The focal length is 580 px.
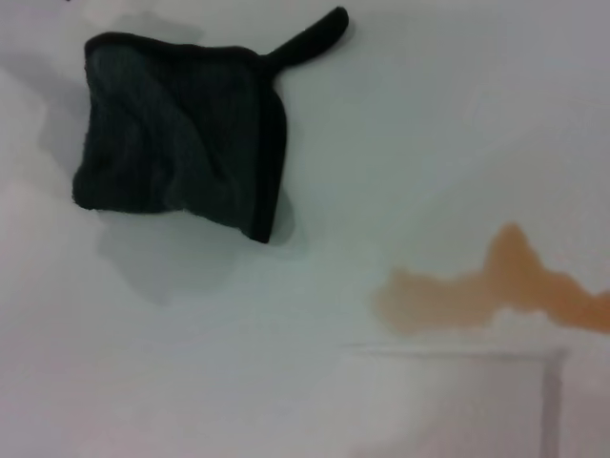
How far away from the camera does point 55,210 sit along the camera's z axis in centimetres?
29.6

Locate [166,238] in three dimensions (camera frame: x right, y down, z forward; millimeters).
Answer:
(-69, 3, 276)

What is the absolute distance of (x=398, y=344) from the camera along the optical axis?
0.768 feet

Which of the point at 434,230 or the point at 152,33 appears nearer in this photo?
the point at 434,230

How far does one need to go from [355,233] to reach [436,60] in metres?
0.092

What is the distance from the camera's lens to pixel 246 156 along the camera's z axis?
0.265 meters

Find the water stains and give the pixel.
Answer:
(496,287)

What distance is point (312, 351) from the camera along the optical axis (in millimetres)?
241

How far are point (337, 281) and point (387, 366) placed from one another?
41 mm

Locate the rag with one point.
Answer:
(182,134)

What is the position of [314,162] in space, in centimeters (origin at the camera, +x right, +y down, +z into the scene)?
(0.1, -3.2, 27.1)

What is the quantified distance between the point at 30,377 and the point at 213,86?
161mm

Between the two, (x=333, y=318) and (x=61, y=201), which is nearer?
(x=333, y=318)

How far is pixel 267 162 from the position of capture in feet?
0.873

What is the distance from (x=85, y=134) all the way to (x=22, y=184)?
4.2cm

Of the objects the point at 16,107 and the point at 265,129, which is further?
the point at 16,107

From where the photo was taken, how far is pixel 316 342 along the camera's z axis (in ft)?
0.795

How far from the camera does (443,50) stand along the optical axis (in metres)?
0.274

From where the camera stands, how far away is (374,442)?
22.4cm
